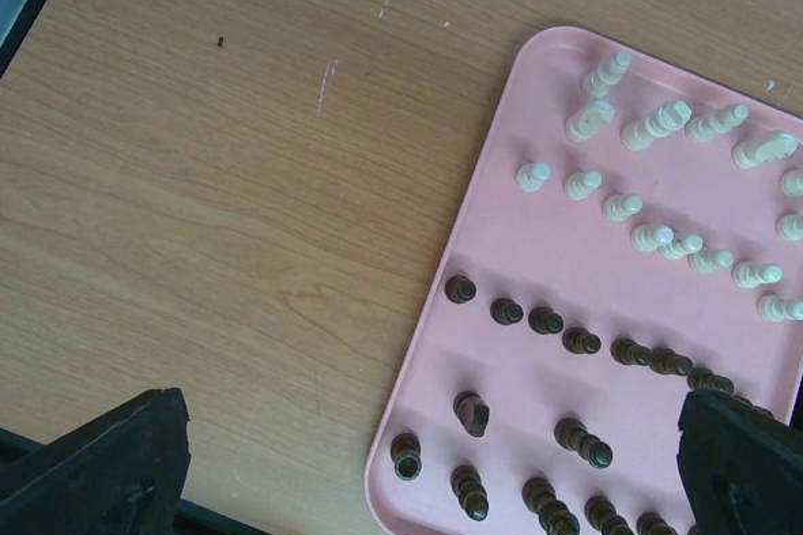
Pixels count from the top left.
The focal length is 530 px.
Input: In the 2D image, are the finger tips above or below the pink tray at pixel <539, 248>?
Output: The finger tips appear below the pink tray at pixel <539, 248> in the 2D image.
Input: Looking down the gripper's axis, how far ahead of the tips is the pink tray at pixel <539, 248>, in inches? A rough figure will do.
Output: Looks like 8 inches.
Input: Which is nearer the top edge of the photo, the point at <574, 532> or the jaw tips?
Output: The jaw tips are closer to the top edge than the point at <574, 532>.
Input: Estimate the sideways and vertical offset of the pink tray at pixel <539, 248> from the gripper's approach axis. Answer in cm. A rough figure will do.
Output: You'd move 6 centimeters to the right and 7 centimeters down.
